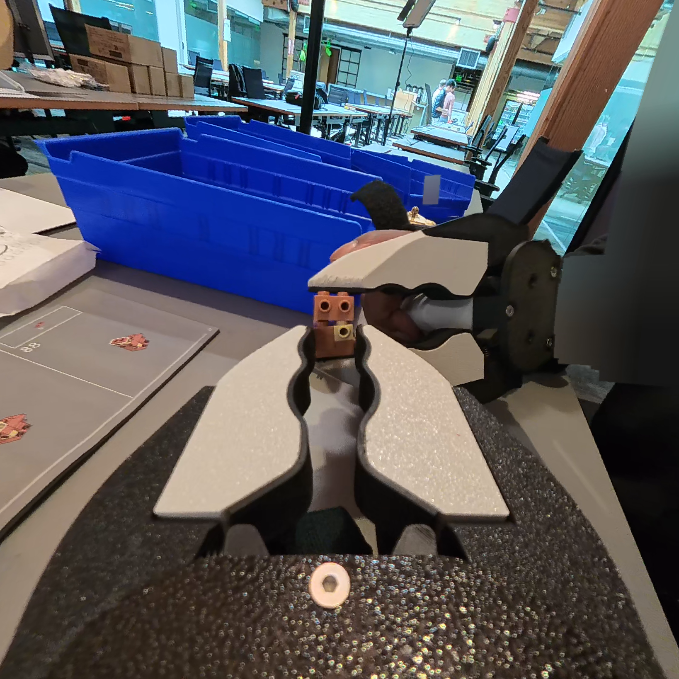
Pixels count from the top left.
### How far is it from the tabletop at (238, 317) over to the small brown brick assembly at (334, 326)?
About 20.3 cm

### Measure how far the white paper bag at (1, 270) and the spot at (151, 472) are from each other.
About 29.9 cm

### Looking at this photo, what's the depth of the spot at (330, 312)?
About 13.3 cm

### Quick one: depth of the white paper bag at (1, 270)?
About 25.5 cm

### From the camera, how far is the small brown brick assembly at (334, 326)?
About 13.4 cm

### What is the depth value of the blue bins at (195, 218)?
About 29.4 cm

### When you look at this picture and think about how far things are from the camera, which would you say is nearer, the tabletop at (238, 317) or the grey instruction sheet at (66, 381)?
The grey instruction sheet

### Which one's further back, the spot at (96, 243) or the spot at (607, 435)?
The spot at (96, 243)

